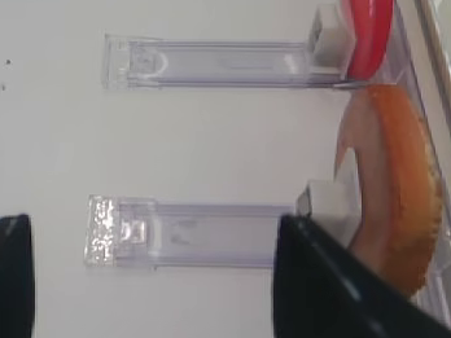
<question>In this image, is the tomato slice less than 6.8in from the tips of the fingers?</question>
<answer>no</answer>
